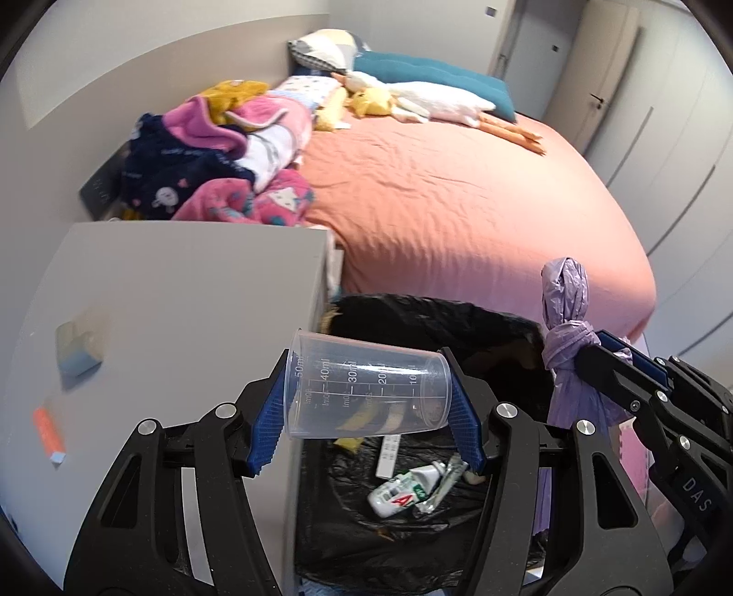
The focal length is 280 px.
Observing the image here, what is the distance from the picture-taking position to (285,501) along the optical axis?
6.33 inches

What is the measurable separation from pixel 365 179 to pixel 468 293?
468 millimetres

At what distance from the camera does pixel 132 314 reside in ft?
0.729

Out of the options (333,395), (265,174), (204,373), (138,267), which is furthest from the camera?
(265,174)

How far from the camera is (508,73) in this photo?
2456 mm

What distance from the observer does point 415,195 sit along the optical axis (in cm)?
81.2

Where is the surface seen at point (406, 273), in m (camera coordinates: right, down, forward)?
(0.106, -0.046, 0.766)

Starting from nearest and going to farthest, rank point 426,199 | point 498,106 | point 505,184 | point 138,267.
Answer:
point 138,267, point 426,199, point 505,184, point 498,106

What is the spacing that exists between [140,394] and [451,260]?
0.733 metres

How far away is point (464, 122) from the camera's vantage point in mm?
1161

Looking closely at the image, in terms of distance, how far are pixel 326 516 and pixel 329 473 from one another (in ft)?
0.272

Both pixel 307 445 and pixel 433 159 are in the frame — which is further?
pixel 433 159

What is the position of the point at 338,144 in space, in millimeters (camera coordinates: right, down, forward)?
(-107, -539, 931)

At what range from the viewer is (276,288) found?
262 mm

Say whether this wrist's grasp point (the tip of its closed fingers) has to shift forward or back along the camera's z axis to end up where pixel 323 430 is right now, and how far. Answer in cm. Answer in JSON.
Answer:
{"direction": "back", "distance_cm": 4.5}

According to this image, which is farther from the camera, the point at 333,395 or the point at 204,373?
the point at 204,373

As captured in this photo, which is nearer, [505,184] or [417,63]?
[505,184]

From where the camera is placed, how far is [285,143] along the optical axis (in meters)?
0.642

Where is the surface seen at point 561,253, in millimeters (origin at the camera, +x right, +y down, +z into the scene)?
(643, -122, 763)

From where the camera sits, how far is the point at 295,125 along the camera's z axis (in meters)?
0.686

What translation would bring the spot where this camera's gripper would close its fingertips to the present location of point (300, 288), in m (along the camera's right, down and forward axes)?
(-0.065, -0.037, 0.134)

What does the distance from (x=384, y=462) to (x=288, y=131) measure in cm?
80.1

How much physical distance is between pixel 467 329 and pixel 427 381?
1.057 ft

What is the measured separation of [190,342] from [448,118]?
4.614ft

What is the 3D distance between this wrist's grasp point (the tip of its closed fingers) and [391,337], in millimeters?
289

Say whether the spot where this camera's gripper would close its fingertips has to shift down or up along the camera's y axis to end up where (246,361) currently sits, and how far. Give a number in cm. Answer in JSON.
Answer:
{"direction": "down", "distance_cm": 2.6}

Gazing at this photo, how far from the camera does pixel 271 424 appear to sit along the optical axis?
0.078 m
